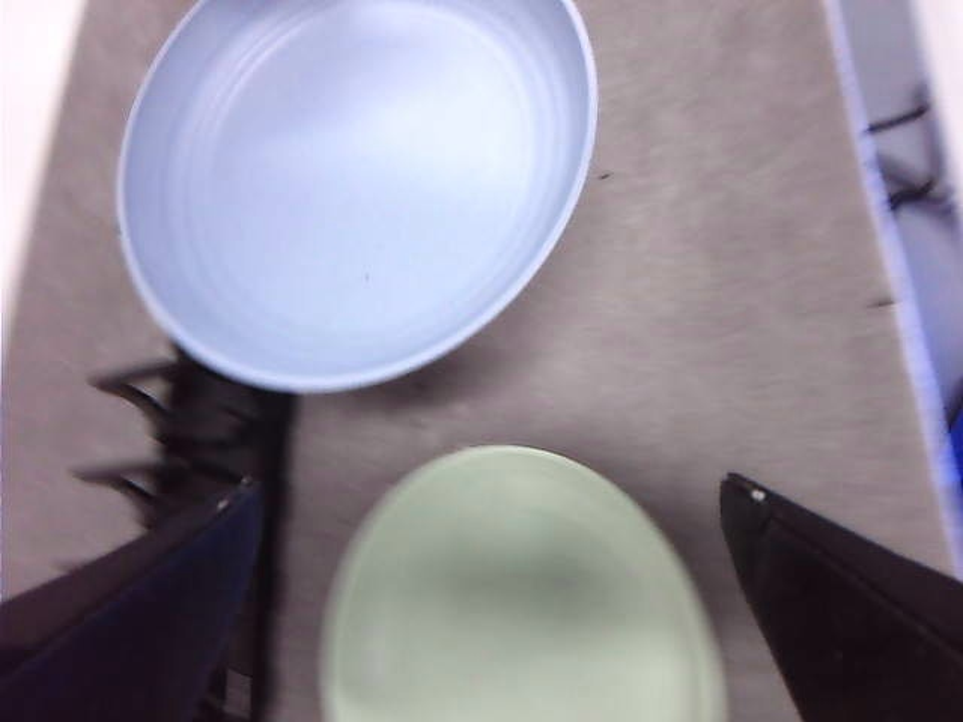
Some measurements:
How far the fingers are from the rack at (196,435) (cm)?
About 37.4 cm from the rack at (196,435).

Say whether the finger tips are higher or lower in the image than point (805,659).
In the image, the finger tips appear higher than point (805,659).

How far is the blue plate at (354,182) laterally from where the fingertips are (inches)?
2.5 in to the left.

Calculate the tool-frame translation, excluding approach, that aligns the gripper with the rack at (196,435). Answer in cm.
The in-plane displacement from the gripper axis to the rack at (196,435) amounts to 19.5 cm to the left and 13.1 cm down.

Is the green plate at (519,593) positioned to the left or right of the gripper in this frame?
Right, judging by the image.

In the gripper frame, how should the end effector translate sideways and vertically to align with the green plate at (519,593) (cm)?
You'd move 1.3 cm to the right and 15.6 cm down.

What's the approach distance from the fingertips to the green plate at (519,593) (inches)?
That'd be 6.5 in.

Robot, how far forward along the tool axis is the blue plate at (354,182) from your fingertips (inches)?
Close to 8.0 in.

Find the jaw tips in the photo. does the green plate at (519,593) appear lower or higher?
The green plate at (519,593) is lower in the photo.

